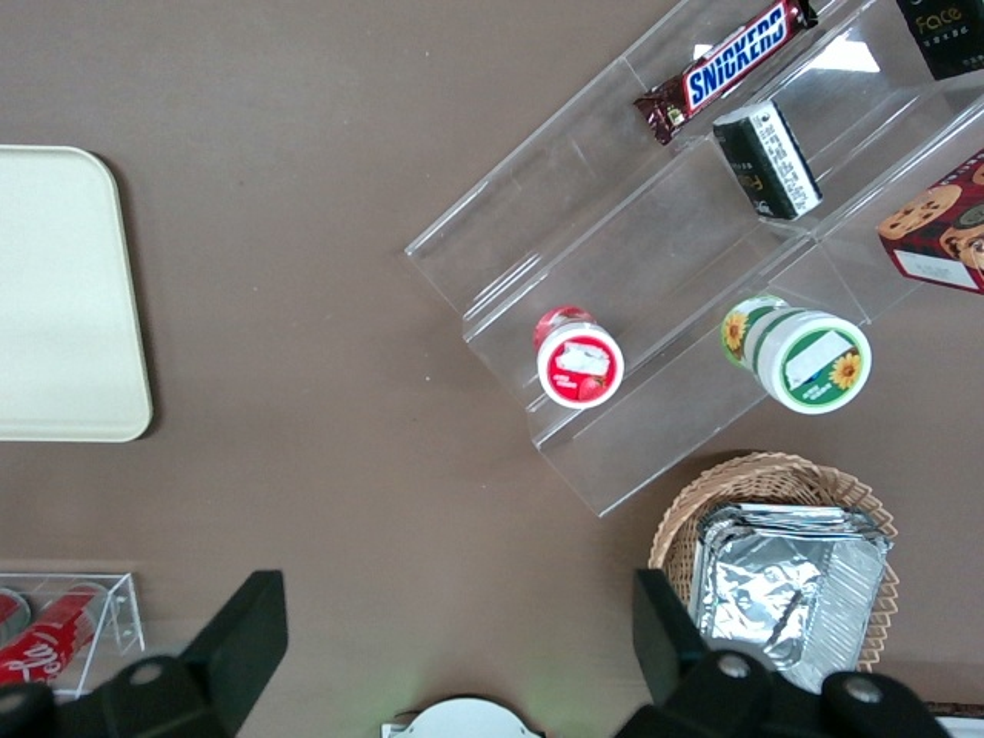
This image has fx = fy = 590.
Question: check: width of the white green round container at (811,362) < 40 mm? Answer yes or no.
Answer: no

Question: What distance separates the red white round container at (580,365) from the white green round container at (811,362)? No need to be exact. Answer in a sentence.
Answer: Going straight from the red white round container at (580,365) to the white green round container at (811,362) covers 132 mm.

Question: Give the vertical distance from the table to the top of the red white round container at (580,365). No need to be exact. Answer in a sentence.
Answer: The top of the red white round container at (580,365) is 171 mm above the table.

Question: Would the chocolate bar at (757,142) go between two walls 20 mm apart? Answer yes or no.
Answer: no

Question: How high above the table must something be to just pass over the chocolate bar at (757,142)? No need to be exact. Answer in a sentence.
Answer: The top of the chocolate bar at (757,142) is 142 mm above the table.

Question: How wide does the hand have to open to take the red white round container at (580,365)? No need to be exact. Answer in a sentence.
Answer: The red white round container at (580,365) measures 53 mm across.

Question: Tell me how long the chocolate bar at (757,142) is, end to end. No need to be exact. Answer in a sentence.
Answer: The real-world length of the chocolate bar at (757,142) comes to approximately 78 mm.

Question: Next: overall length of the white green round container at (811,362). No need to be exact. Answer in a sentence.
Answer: Based on the photo, the length of the white green round container at (811,362) is estimated at 91 mm.

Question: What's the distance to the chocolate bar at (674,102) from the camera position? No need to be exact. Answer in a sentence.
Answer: The z-distance from the camera to the chocolate bar at (674,102) is 453 mm.

